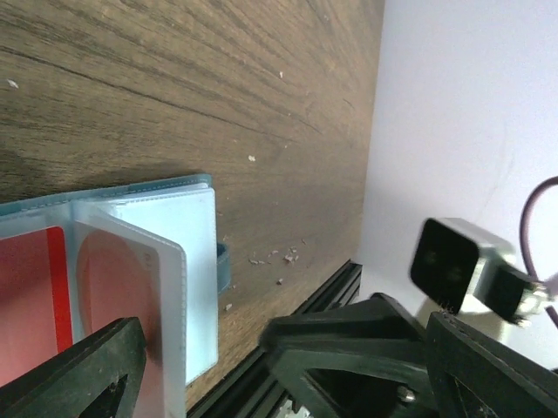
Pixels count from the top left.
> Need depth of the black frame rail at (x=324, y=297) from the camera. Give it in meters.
0.491 m
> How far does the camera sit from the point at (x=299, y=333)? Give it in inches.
6.4 in
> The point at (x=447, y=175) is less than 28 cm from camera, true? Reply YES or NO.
NO
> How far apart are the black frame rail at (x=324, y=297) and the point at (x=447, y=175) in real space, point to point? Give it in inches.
14.5 in
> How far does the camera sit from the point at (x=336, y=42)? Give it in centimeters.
39.4 cm
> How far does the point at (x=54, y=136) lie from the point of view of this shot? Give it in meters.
0.114 m
